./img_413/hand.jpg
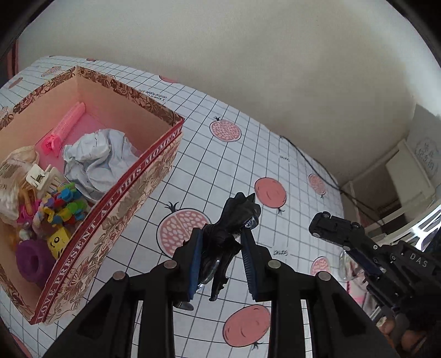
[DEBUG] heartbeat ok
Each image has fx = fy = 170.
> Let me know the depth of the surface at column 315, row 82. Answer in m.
0.310 m.
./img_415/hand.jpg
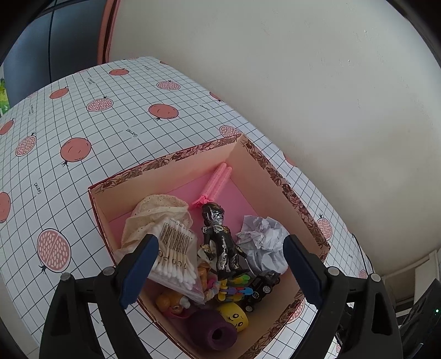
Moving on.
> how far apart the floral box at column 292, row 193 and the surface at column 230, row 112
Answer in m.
0.325 m.
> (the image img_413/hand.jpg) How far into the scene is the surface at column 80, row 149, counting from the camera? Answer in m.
0.121 m.
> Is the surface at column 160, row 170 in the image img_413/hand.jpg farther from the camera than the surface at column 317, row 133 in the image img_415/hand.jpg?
No.
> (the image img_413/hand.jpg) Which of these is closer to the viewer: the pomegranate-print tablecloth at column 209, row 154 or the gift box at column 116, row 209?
The gift box.
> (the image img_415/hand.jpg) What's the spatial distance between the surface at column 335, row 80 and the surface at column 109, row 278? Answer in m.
0.526 m.
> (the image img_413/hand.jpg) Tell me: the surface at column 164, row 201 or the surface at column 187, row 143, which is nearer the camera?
The surface at column 164, row 201.
